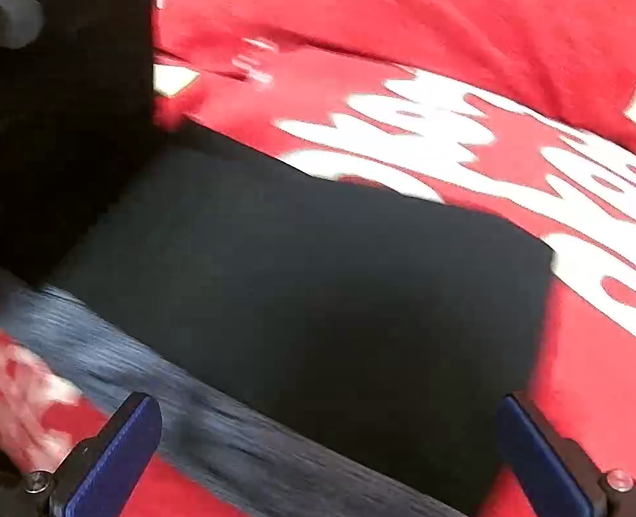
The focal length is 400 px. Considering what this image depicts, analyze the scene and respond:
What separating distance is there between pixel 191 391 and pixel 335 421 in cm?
6.6

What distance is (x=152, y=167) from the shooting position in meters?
0.250

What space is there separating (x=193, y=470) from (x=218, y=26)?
54.1cm

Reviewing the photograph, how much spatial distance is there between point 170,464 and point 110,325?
0.078 m

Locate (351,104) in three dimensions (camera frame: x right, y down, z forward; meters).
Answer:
(0.030, -0.140, 0.344)

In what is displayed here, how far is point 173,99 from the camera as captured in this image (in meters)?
0.426

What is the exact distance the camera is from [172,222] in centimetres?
22.2

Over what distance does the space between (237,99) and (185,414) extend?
0.325m

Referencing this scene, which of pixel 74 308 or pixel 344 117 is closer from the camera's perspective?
pixel 74 308

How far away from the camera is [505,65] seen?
0.353 m

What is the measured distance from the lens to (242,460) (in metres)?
0.146

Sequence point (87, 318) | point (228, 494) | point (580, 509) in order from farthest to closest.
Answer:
point (87, 318)
point (228, 494)
point (580, 509)

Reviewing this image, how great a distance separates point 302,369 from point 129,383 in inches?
3.36

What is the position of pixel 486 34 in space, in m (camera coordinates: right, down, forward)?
(0.171, -0.235, 0.338)

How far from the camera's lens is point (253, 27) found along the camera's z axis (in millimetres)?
465

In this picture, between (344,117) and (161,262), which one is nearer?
(161,262)

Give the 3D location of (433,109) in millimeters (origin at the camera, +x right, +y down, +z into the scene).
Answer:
(105, -139, 341)

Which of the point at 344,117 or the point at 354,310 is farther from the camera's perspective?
the point at 344,117

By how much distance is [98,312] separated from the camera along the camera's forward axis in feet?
0.616

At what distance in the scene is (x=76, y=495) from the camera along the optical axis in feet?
0.193

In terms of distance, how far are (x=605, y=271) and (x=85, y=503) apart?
0.298 metres

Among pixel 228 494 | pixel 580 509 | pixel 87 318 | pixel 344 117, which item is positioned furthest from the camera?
pixel 344 117

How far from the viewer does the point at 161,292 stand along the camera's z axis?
0.194 m
